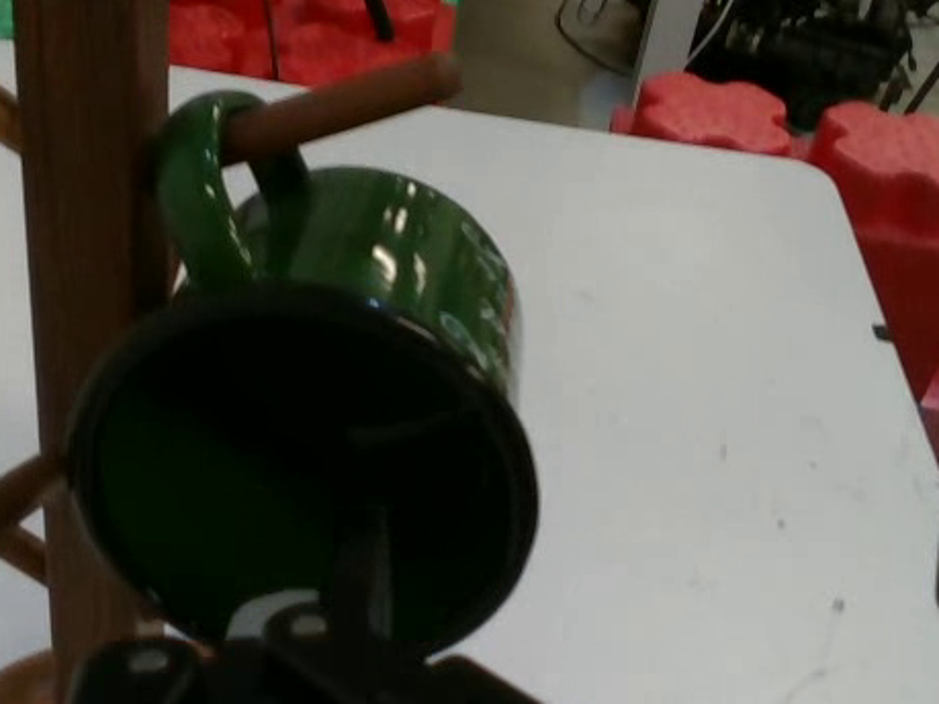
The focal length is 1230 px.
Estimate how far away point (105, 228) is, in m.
0.24
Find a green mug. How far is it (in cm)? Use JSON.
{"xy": [324, 375], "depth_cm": 29.6}
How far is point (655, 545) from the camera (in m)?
0.55
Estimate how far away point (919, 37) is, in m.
2.63
